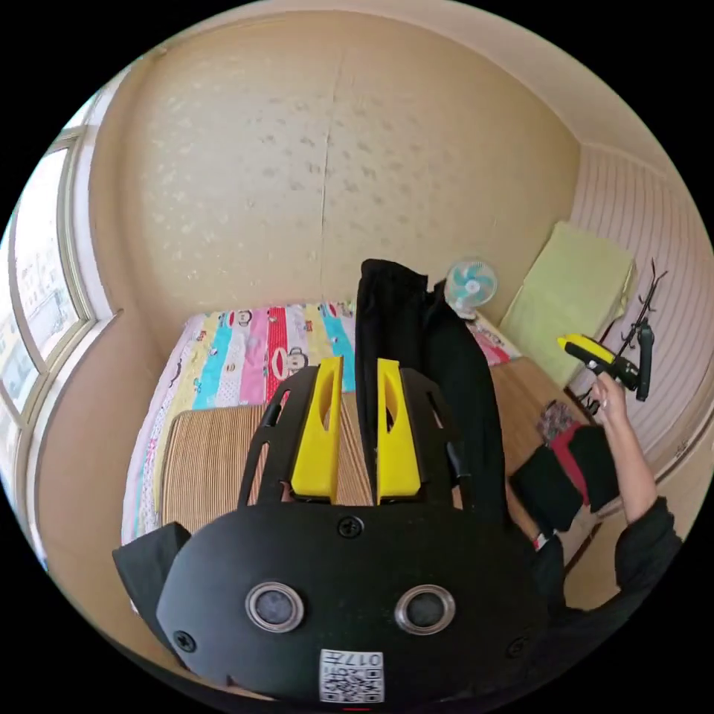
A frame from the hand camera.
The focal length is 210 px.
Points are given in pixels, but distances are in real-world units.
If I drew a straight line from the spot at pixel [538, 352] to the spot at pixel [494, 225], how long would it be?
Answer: 119.0 cm
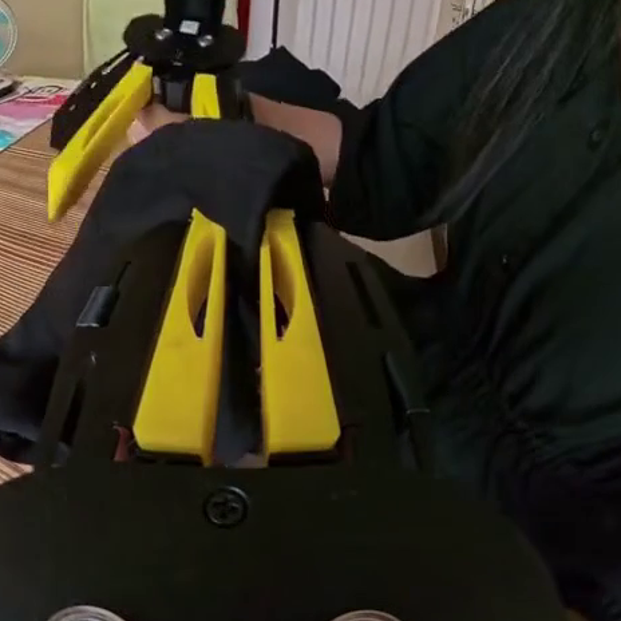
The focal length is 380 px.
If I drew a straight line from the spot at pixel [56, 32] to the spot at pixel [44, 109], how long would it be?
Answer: 88.3 cm
